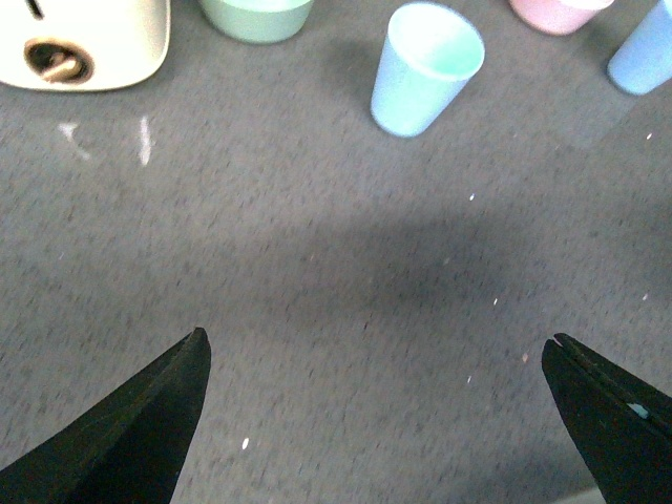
From where this photo was taken, how far away is the surface at (639, 270) (centimetres)? Just the number.
36.7
i need the depth for the surface at (550, 371)
Report lengths in centimetres. Just the number.
9.9
What's the camera's distance to the surface at (609, 124) (centimetres)? Just the number.
44.2
What is the depth value of the surface at (618, 167) (centimetres)? Just the number.
41.9
Would you say the surface at (422, 413) is behind the surface at (597, 211), depth-wise, from the camera's view? True or false?
false
How far from the camera would you say the surface at (366, 396) is (centimetres)? Just the number.
27.7
